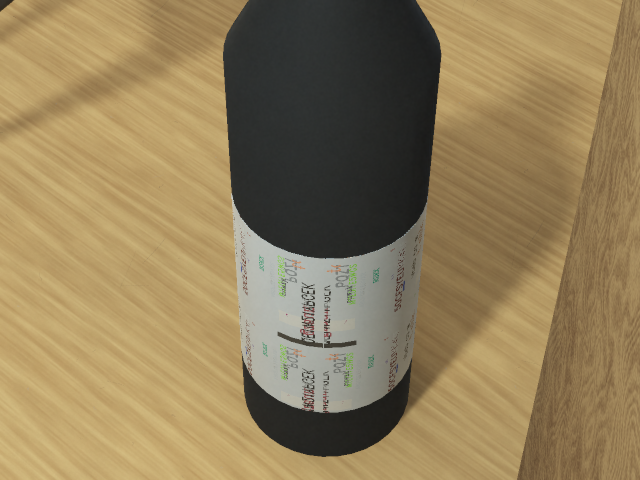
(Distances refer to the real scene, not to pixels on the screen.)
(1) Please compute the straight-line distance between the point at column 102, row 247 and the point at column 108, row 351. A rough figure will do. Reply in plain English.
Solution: Looks like 0.08 m.
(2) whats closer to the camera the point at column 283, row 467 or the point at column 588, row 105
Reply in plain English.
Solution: The point at column 283, row 467.
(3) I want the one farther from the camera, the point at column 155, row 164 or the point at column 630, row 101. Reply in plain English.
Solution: That would be the point at column 155, row 164.
